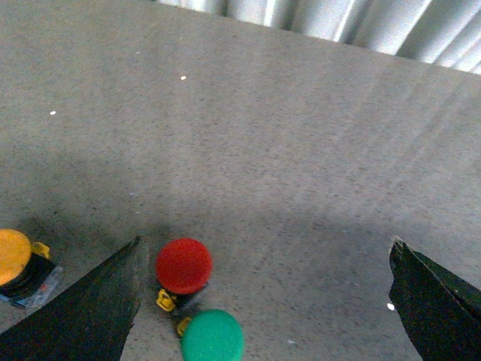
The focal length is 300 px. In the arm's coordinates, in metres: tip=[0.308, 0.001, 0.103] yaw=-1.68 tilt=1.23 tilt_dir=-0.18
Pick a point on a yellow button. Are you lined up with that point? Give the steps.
Yellow button: pixel (14, 256)
Going straight down, the gripper lands at: (228, 313)
Offset right in the image ≈ -0.128 m
Offset up in the image ≈ 0.034 m
Image right, in the arm's axes = (cos(yaw), sin(yaw)) = (cos(-1.68), sin(-1.68)) = (-0.109, -0.994)
Image up, in the arm's axes = (-sin(yaw), cos(yaw)) = (0.994, -0.109)
Move = offset right * image right + offset up * image up = -0.128 * (-0.109, -0.994) + 0.034 * (0.994, -0.109) = (0.048, 0.124) m
Target = tip + move = (0.308, 0.001) + (0.048, 0.124) = (0.356, 0.125) m
Length of the move = sqrt(0.048^2 + 0.124^2) = 0.133 m
Lined up (within 0.02 m)? 0.133 >= 0.02, so no
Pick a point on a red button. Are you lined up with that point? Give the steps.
Red button: pixel (183, 265)
Going straight down, the gripper lands at: (228, 313)
Offset right in the image ≈ -0.025 m
Offset up in the image ≈ 0.036 m
Image right, in the arm's axes = (cos(yaw), sin(yaw)) = (cos(-1.68), sin(-1.68)) = (-0.109, -0.994)
Image up, in the arm's axes = (-sin(yaw), cos(yaw)) = (0.994, -0.109)
Move = offset right * image right + offset up * image up = -0.025 * (-0.109, -0.994) + 0.036 * (0.994, -0.109) = (0.039, 0.021) m
Target = tip + move = (0.308, 0.001) + (0.039, 0.021) = (0.347, 0.022) m
Length of the move = sqrt(0.039^2 + 0.021^2) = 0.044 m
Lined up (within 0.02 m)? 0.044 >= 0.02, so no
